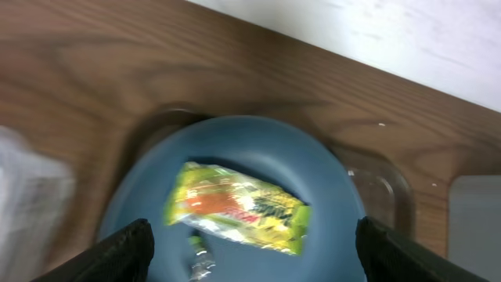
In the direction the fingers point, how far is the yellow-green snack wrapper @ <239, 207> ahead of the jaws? About 9.6 centimeters.
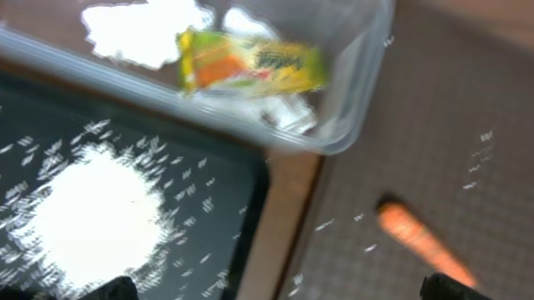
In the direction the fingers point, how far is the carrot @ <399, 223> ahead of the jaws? About 19.4 centimeters.
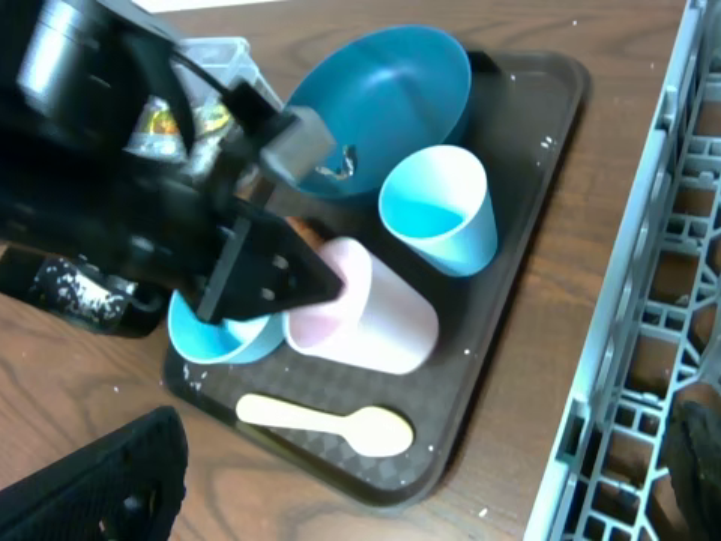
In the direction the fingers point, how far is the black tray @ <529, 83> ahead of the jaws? About 40.8 centimeters.
